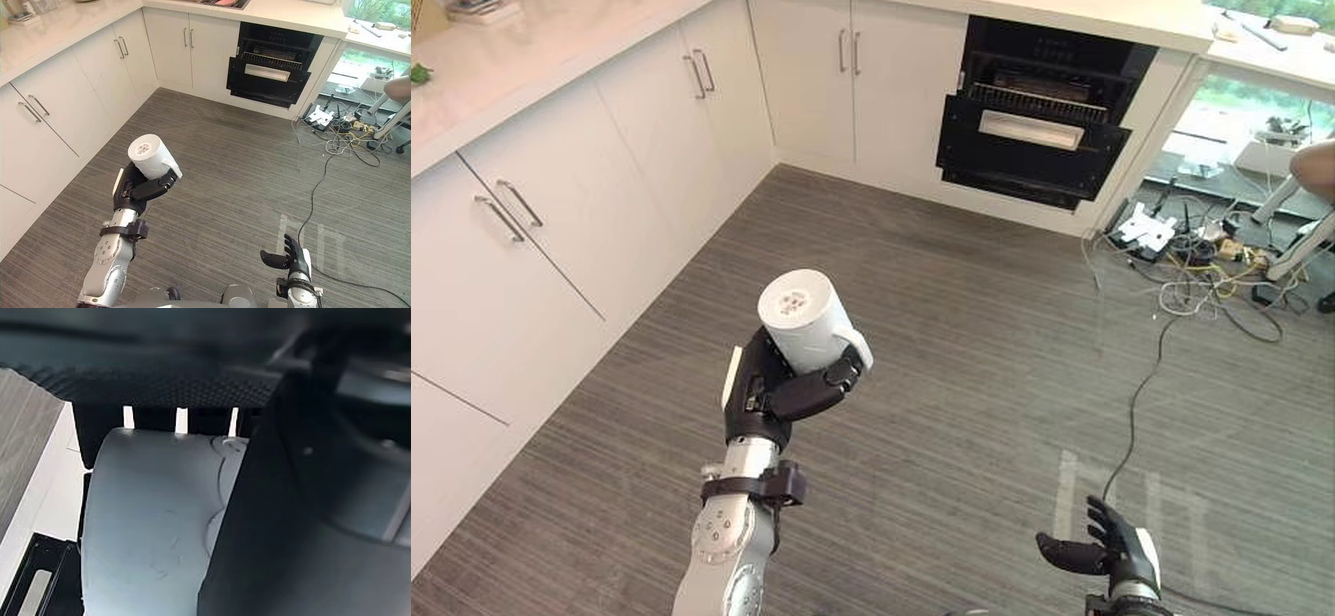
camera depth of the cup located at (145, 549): 0.085 m.
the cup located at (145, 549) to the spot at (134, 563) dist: 0.004 m.
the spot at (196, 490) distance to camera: 0.091 m.
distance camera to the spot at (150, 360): 0.056 m.
